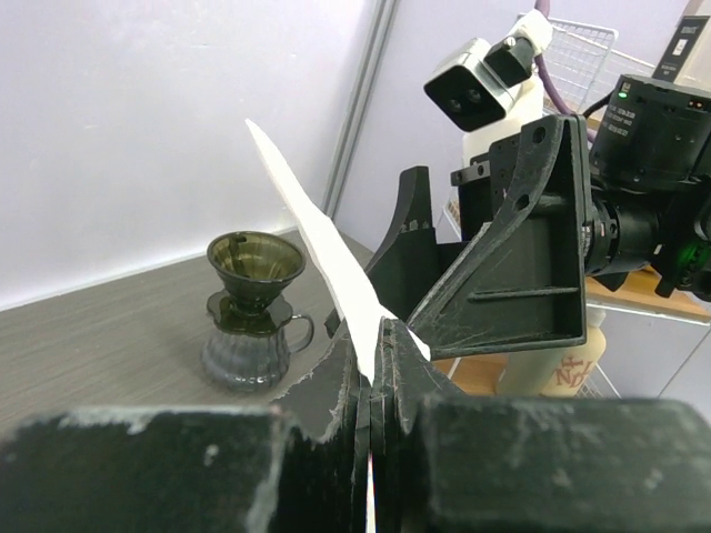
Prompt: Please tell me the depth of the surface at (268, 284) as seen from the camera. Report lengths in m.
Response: 0.505 m.

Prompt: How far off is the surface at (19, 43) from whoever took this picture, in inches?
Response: 20.1 in.

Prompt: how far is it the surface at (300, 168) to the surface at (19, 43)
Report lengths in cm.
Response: 49.9 cm.

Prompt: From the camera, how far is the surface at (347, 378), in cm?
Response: 9.5 cm.

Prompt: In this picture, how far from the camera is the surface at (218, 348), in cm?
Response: 57.5 cm.

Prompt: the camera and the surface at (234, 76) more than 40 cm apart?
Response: Yes.

